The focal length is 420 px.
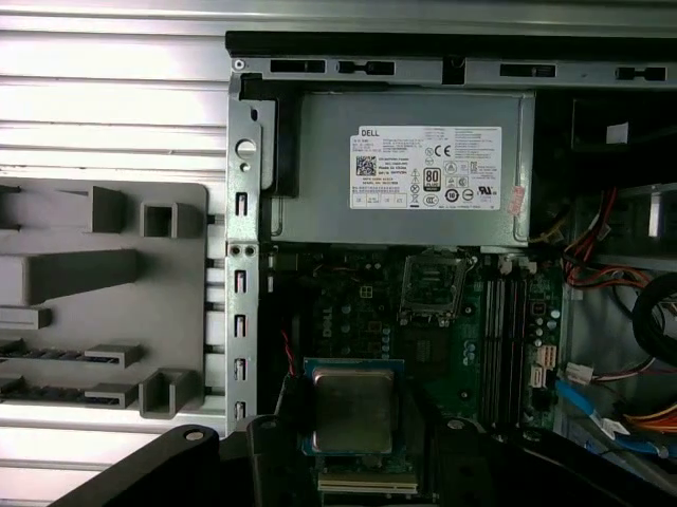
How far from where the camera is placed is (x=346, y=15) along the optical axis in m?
0.363

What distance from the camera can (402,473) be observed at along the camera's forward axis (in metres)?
0.369

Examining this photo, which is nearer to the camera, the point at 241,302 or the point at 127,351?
the point at 241,302

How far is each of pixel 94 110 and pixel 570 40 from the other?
1.237ft

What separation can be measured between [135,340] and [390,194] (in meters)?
0.288

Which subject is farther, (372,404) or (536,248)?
(536,248)

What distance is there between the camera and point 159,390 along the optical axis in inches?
14.30

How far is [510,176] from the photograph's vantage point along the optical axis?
215 millimetres

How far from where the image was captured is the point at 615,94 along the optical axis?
20.9 centimetres

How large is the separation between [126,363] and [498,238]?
1.046 ft

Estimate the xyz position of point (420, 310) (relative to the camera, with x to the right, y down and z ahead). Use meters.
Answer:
(0.071, 0.041, 0.356)

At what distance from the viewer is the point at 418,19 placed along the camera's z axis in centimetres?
36.1

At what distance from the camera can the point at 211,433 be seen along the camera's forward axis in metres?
0.102

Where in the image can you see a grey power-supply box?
(413,163)

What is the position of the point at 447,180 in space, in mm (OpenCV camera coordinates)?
(57, -42, 216)

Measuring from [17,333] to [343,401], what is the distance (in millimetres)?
375

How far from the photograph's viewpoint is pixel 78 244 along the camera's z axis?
37.5 cm

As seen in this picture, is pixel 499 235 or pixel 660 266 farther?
pixel 660 266
